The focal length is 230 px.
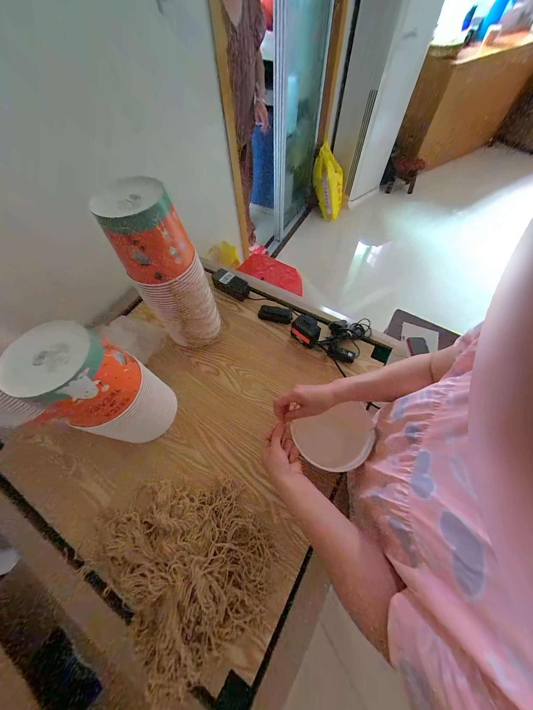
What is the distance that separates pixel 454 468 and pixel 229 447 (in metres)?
0.46

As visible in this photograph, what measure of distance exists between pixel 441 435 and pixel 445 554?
0.395 feet

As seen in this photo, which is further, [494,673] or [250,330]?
[250,330]

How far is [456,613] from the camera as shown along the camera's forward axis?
183mm

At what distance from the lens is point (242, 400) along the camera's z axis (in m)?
0.64

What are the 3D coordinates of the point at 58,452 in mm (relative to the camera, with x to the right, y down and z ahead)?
(-524, 246, 585)

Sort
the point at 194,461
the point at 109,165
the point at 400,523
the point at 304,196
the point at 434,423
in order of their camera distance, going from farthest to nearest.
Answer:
the point at 304,196 > the point at 109,165 > the point at 194,461 > the point at 434,423 > the point at 400,523

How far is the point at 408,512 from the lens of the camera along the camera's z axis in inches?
10.41

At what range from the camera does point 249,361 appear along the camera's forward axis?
2.273ft

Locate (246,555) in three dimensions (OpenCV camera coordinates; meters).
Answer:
(-0.040, 0.397, 0.461)

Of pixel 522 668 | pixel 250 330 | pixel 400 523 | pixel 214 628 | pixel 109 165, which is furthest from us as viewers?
pixel 109 165

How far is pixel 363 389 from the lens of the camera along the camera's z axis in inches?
17.36

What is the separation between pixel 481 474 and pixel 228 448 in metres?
0.49

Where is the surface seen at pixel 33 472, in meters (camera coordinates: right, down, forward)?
(-0.566, 0.286, 0.563)

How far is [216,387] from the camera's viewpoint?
662mm

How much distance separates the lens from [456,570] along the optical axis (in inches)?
7.73

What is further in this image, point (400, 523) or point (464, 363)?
point (464, 363)

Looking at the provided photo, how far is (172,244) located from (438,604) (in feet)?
1.96

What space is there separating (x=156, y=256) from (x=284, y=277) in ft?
2.71

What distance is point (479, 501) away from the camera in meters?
0.21

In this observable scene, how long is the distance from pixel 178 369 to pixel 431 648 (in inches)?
26.19

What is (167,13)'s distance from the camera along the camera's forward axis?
1.322ft

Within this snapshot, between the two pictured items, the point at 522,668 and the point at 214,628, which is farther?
the point at 214,628
